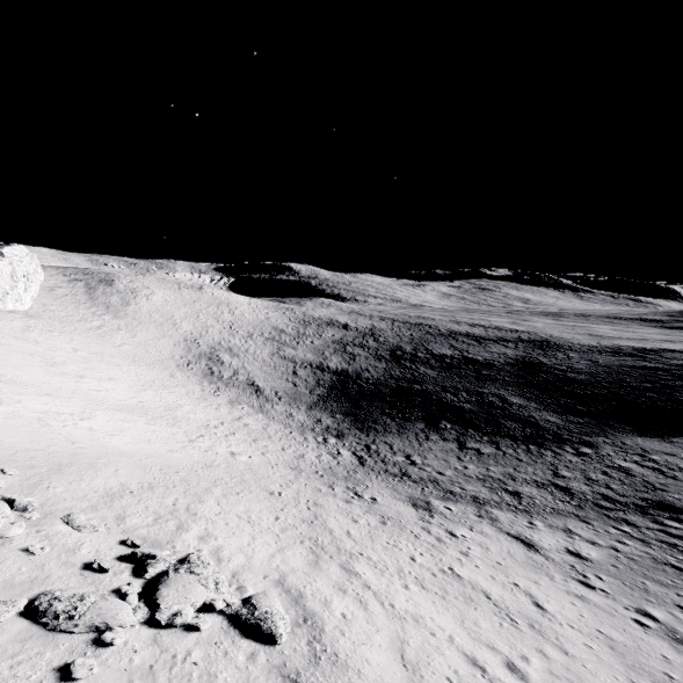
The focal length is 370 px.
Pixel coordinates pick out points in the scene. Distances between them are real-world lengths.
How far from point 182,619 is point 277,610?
2.46 meters

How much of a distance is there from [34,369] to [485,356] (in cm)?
6325

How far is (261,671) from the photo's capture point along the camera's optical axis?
8.20 metres

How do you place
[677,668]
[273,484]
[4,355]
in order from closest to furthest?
[677,668] → [273,484] → [4,355]

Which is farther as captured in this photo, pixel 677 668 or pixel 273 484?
pixel 273 484

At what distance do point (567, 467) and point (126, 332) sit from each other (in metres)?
55.7

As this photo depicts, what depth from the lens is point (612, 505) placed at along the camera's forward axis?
23.0 meters

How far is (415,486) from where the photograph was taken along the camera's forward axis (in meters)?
26.7

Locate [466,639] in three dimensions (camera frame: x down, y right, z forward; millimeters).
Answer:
(8484, 3556, 10787)

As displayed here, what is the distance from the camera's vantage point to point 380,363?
64.5 meters

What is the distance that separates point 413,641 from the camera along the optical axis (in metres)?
10.3

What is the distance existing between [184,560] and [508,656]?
9.56 m

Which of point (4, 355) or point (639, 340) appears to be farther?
point (639, 340)

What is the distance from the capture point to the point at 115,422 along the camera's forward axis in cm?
2473

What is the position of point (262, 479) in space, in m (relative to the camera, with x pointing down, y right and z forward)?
(9.09, -5.18, 24.48)

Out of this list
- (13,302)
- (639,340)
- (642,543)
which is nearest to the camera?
(642,543)

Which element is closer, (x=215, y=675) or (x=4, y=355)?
(x=215, y=675)

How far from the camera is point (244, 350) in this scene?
6189 cm

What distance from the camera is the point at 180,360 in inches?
2069

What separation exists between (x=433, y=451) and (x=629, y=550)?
57.6 feet

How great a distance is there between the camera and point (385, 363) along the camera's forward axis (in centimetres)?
6447

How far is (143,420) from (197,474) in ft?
30.7

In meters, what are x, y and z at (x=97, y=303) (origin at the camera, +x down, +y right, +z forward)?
(-5.95, -38.48, 57.97)
